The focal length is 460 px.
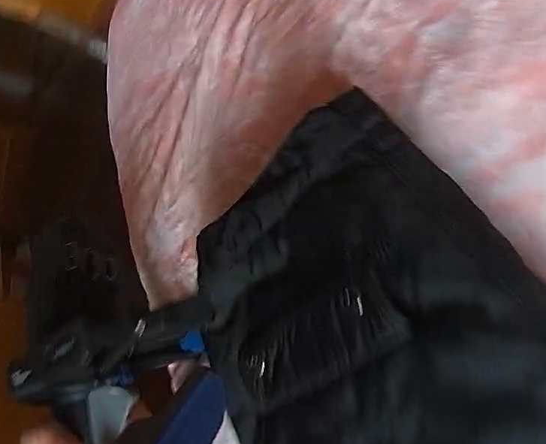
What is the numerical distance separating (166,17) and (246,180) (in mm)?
324

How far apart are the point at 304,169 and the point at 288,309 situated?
8.4 centimetres

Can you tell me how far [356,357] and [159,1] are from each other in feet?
1.865

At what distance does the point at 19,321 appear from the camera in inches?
57.94

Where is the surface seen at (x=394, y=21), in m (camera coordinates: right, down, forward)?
(0.081, -0.148, 0.307)

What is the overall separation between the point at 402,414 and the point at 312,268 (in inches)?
3.83

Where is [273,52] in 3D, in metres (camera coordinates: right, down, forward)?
(-0.006, -0.145, 0.383)

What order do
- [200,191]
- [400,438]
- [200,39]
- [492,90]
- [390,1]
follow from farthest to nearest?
[200,39] → [200,191] → [390,1] → [492,90] → [400,438]

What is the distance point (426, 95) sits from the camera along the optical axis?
10.88 inches

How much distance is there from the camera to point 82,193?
6.395 feet

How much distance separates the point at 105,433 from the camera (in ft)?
0.907

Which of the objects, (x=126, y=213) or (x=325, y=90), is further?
(x=126, y=213)

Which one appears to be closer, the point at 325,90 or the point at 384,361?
the point at 384,361

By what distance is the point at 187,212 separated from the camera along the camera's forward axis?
1.379 ft

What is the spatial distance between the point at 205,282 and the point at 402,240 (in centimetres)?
14.3

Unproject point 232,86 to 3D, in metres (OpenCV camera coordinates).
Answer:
(-0.042, -0.123, 0.413)

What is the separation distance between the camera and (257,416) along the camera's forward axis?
0.273m

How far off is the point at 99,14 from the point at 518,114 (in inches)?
80.97

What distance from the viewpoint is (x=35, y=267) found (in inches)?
11.34

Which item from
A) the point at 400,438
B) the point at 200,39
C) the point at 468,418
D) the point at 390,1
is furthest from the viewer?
the point at 200,39

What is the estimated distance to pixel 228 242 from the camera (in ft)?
0.994

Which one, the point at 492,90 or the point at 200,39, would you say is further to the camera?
the point at 200,39

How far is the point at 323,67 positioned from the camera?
34.2 cm
